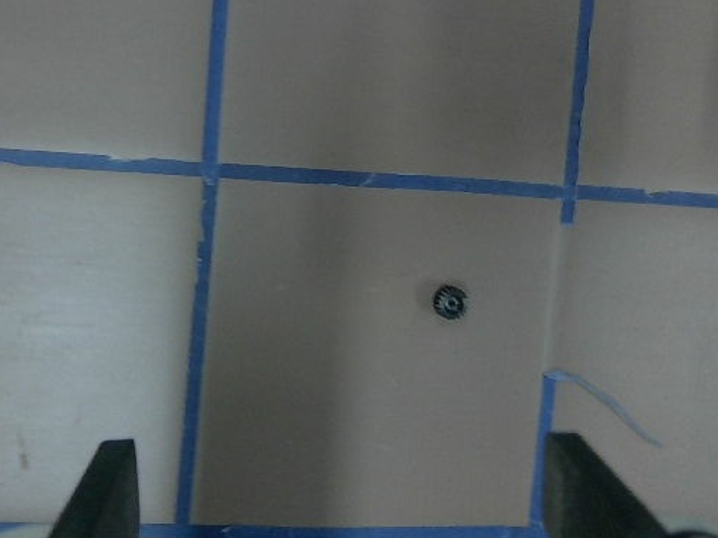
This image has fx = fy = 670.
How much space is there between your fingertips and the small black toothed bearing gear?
29.9cm

